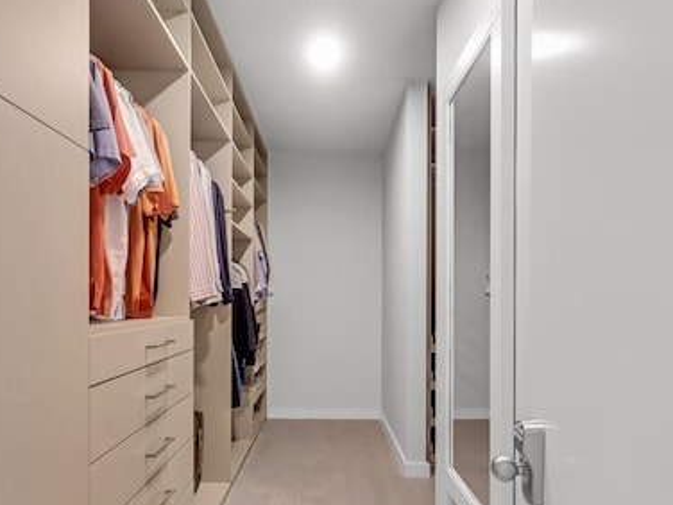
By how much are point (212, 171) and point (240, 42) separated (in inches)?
28.1

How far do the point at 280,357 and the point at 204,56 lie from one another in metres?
3.23

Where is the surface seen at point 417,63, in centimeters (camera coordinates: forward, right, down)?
(363, 47, -108)

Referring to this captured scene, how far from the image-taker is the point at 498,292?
1.82 m

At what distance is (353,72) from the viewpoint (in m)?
3.78

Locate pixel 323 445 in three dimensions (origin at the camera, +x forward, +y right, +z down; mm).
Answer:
(4436, -103, 1444)

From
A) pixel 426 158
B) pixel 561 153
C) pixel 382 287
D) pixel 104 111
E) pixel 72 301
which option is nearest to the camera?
pixel 561 153

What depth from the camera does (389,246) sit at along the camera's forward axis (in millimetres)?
4880

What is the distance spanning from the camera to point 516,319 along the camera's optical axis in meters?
1.68

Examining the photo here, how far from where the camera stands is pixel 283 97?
4.23 meters

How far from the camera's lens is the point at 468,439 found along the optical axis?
7.16 ft

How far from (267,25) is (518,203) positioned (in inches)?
77.9

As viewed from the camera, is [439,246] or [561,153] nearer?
[561,153]

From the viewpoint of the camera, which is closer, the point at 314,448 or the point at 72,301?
the point at 72,301

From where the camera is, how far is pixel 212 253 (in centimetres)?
266

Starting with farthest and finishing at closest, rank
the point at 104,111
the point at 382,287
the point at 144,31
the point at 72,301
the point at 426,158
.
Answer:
1. the point at 382,287
2. the point at 426,158
3. the point at 144,31
4. the point at 104,111
5. the point at 72,301

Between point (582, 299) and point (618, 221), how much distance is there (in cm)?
11

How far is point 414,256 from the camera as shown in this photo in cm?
372

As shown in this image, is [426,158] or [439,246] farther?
[426,158]

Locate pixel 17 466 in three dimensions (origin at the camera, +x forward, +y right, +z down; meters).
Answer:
(0.96, -0.53, 0.35)

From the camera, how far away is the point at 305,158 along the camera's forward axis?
18.5 ft

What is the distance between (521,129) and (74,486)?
1.38 meters

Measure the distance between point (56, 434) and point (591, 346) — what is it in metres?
0.95
